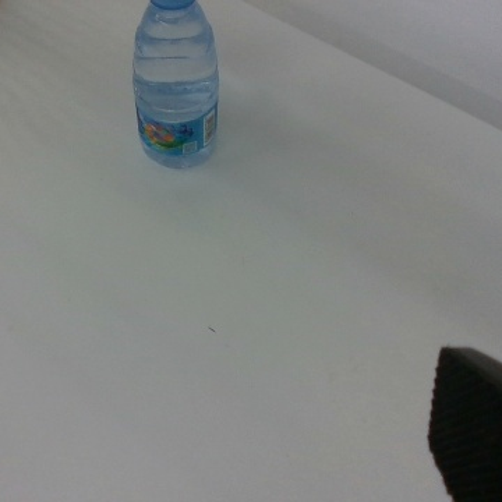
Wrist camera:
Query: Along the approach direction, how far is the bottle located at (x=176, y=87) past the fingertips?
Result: The forward distance from the fingertips along the gripper's axis to the bottle located at (x=176, y=87) is 37.7 cm.
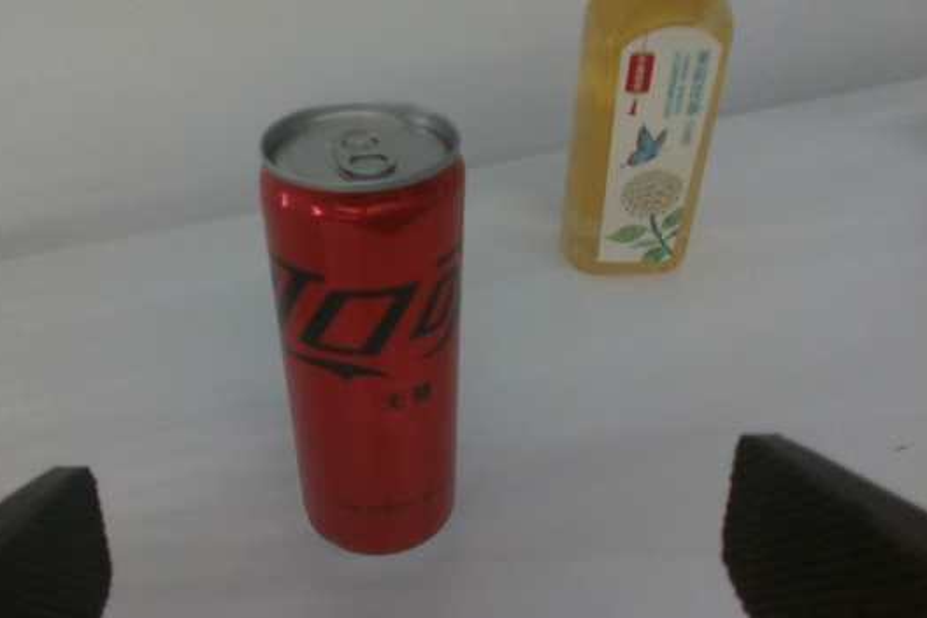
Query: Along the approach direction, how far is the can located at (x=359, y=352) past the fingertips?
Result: The forward distance from the fingertips along the gripper's axis to the can located at (x=359, y=352) is 10.3 cm.
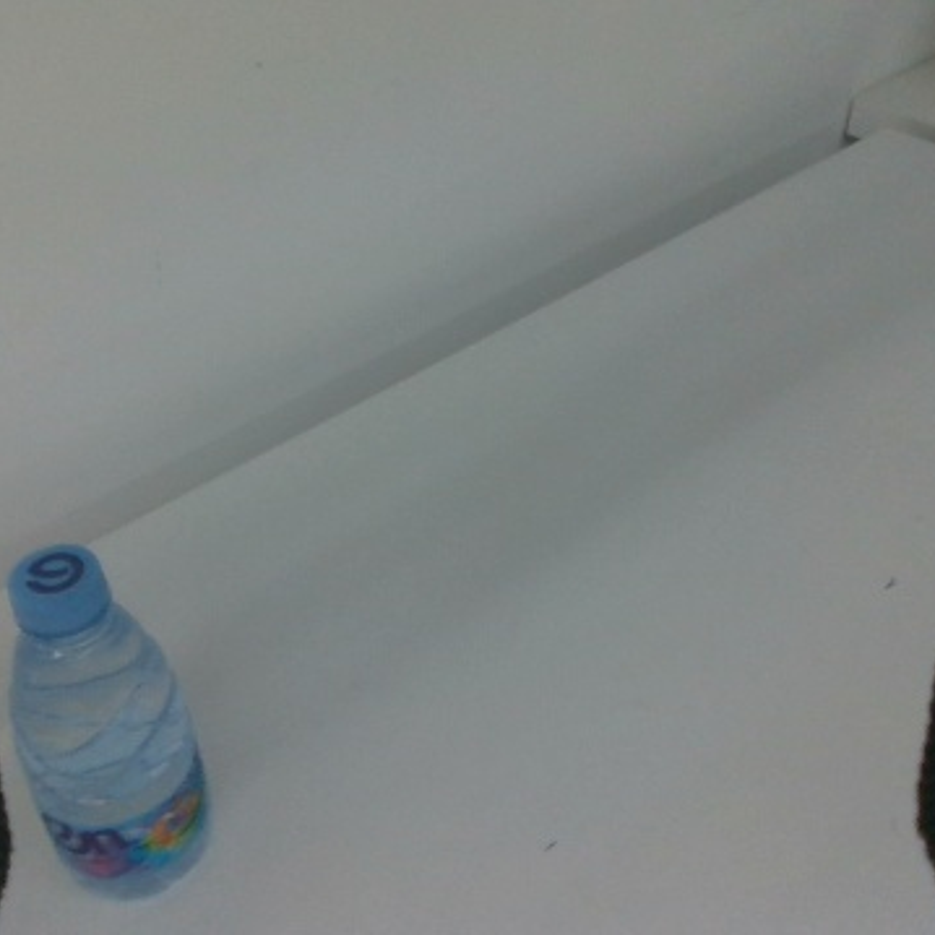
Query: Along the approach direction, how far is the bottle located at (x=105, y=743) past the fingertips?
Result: The forward distance from the fingertips along the gripper's axis to the bottle located at (x=105, y=743) is 25.8 cm.
